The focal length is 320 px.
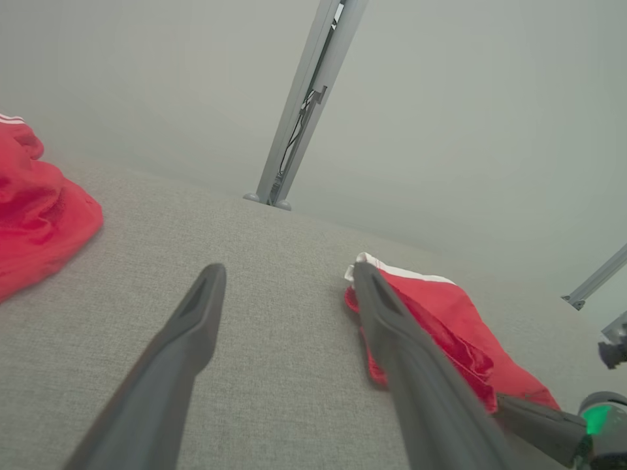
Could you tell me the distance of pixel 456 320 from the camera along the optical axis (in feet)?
1.03

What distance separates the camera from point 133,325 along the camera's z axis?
0.21 meters

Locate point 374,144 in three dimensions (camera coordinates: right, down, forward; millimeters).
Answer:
(133, -196, 716)

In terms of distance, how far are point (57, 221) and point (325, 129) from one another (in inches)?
21.32

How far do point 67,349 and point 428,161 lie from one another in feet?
2.43

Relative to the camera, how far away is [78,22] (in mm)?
515

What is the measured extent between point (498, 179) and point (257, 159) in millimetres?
573

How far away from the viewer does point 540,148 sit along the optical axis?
75.8 centimetres

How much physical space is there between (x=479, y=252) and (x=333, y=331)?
30.51 inches

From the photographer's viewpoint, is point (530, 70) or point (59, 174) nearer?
point (59, 174)

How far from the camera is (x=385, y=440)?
8.50 inches

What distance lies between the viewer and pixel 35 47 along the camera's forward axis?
524mm

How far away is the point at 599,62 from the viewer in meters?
0.67

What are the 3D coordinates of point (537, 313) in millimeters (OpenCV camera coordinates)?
(336, 118, 487)

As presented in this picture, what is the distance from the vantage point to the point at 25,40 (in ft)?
1.70

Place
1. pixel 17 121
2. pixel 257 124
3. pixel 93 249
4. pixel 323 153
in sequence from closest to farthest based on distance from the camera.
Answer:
pixel 93 249 < pixel 17 121 < pixel 257 124 < pixel 323 153

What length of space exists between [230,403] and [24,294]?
0.506 ft

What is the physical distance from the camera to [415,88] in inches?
25.96

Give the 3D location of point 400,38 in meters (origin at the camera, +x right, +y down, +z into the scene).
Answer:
(0.159, -0.362, 0.608)

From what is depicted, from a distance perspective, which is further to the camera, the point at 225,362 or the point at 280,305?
the point at 280,305

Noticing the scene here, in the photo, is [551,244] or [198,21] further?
[551,244]

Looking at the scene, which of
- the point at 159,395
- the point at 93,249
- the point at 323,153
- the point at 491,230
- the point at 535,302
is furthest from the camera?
the point at 491,230

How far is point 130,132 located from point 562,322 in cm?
82.8
